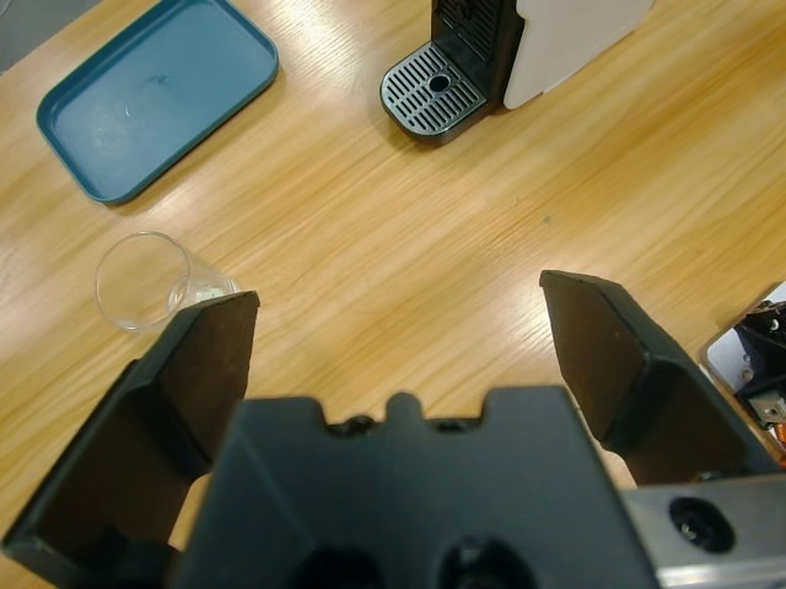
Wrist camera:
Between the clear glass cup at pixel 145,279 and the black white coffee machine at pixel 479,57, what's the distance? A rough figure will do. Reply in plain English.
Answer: Roughly 36 centimetres.
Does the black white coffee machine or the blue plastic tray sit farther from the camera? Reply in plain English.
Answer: The blue plastic tray, by depth.
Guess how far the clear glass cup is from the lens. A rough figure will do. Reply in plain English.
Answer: Around 34 centimetres.
